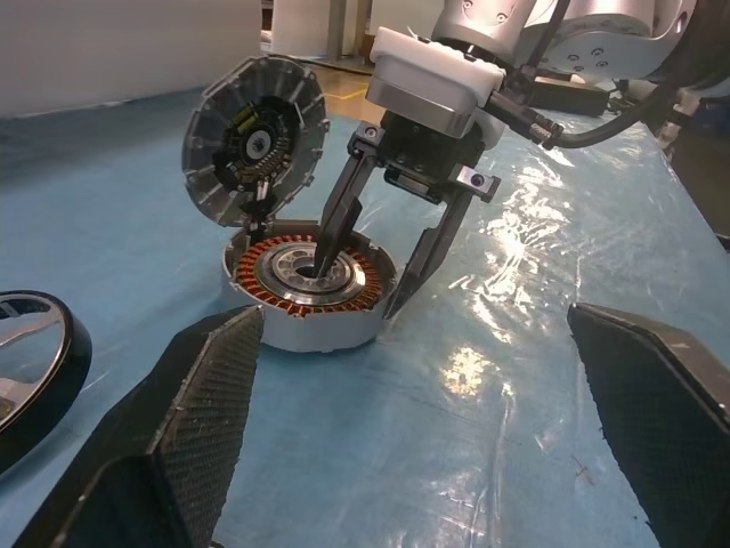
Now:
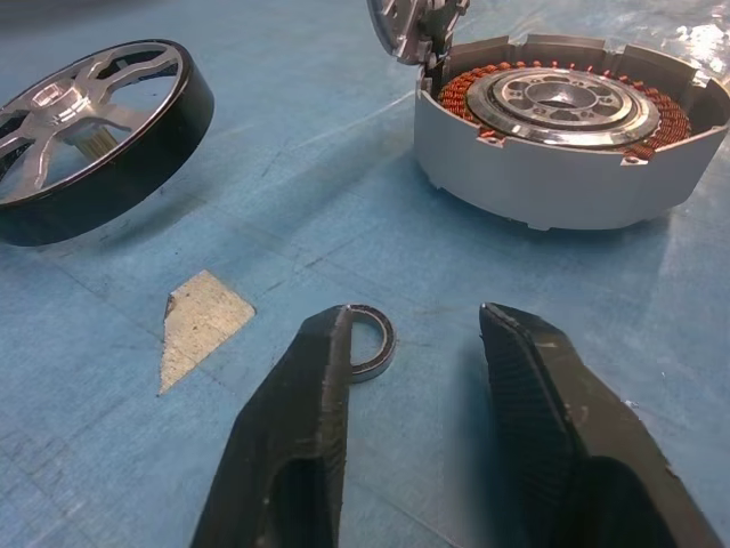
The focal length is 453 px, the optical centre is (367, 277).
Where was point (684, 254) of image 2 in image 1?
[449, 459]
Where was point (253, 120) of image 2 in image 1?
[129, 337]
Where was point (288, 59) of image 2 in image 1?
[165, 260]
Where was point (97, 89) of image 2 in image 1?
out of view
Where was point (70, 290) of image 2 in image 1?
out of view
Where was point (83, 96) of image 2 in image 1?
out of view
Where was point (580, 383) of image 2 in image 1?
on the gripper
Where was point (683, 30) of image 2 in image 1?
[481, 223]
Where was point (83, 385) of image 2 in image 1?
out of view
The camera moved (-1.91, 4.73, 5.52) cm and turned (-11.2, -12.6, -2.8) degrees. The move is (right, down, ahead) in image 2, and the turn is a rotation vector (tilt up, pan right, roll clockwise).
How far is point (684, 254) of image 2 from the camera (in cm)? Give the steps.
In image 1: (449, 459)
Lens distortion: small
Corrected for the turn = (449, 459) rotated by (11.2, 12.6, 2.8) degrees = (543, 376)
Shift in x = 543 - 684 = -141 px
Pixels from centre = 543 - 367 = 176 px
Depth = (focal length * move right - pixels from centre * move ahead) / shift = (453 * (-1.91) - 176 * 5.52) / (-141) = (-865.23 - 971.52) / (-141) = -1836.75 / (-141) = 13.0 cm
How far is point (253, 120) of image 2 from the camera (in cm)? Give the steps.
In image 1: (129, 337)
Lens distortion: small
Corrected for the turn = (129, 337) rotated by (11.2, 12.6, 2.8) degrees = (245, 238)
Shift in y = 238 - 120 = 118 px
Pixels from centre = 238 - 277 = -39 px
Depth = (focal length * move down - pixels from centre * move ahead) / shift = (453 * 4.73 - (-39) * 5.52) / 118 = (2142.69 - (-215.28)) / 118 = 2357.97 / 118 = 20.0 cm
